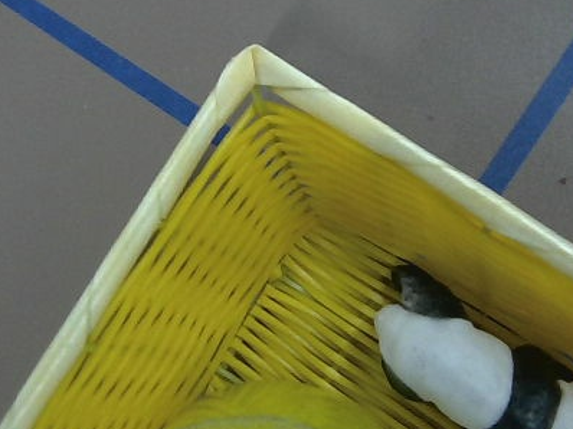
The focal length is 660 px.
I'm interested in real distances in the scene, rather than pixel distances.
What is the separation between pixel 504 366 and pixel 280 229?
0.091 meters

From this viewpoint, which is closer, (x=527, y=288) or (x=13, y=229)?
(x=527, y=288)

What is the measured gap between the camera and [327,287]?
0.260 meters

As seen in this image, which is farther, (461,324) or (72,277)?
(72,277)

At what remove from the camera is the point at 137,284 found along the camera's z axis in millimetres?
214

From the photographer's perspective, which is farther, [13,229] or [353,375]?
[13,229]

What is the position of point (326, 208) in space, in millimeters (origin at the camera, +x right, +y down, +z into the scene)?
(15, -3, 251)

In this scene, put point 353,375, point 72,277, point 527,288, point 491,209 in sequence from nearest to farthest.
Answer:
point 491,209
point 527,288
point 353,375
point 72,277

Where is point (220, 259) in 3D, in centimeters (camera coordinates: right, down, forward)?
(-2.4, 1.6, 23.9)

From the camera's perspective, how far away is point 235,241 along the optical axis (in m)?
0.240

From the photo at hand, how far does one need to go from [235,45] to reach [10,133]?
110 mm

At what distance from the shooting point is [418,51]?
10.63 inches

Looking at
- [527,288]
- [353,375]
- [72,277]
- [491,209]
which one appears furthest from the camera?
[72,277]

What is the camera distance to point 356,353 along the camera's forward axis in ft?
0.836

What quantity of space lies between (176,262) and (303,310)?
6.0cm

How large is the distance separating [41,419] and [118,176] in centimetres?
11.2

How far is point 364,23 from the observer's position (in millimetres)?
274

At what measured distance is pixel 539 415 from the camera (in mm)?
212

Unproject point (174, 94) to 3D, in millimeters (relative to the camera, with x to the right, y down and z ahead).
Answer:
(-48, -52, 285)

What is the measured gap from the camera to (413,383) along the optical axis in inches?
8.57

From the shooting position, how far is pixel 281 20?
280 mm

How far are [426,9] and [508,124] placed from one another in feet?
0.190

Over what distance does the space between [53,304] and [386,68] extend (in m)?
0.173
